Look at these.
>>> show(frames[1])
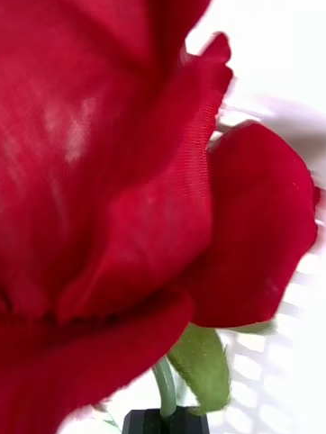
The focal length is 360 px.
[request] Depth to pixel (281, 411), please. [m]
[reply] 0.272
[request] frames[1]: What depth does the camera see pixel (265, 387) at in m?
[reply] 0.282
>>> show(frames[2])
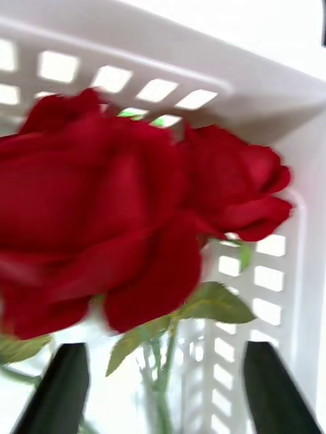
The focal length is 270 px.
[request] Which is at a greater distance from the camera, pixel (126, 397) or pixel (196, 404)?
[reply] pixel (196, 404)
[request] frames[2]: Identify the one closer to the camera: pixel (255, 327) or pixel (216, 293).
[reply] pixel (216, 293)
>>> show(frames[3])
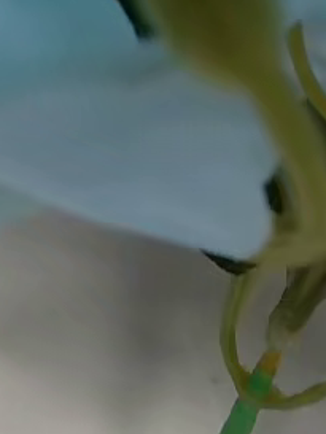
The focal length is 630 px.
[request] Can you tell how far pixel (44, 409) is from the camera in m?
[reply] 0.119
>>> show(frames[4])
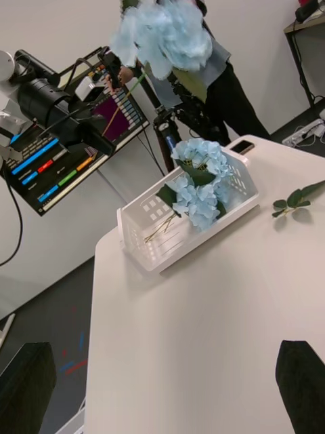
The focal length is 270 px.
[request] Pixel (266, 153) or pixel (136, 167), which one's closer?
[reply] pixel (266, 153)
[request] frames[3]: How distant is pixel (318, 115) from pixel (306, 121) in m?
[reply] 0.002
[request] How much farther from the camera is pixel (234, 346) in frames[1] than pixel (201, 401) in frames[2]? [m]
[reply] 0.047
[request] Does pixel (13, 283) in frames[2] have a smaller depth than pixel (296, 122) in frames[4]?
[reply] yes
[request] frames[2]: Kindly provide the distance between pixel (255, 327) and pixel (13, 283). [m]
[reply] 0.178
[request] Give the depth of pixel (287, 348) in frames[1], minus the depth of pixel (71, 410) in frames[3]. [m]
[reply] 0.155
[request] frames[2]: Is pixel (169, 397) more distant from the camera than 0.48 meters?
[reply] no
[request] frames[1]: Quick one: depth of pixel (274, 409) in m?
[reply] 0.275
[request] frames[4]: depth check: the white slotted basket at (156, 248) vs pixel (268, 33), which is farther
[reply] pixel (268, 33)
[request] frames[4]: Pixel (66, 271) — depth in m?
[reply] 2.796
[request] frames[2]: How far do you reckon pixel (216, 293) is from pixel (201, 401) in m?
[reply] 0.149
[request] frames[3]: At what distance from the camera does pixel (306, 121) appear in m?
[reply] 0.095
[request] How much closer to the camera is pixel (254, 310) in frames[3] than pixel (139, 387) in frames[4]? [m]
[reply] 0.366
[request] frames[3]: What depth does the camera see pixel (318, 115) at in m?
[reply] 0.095
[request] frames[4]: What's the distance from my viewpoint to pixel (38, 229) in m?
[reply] 2.518
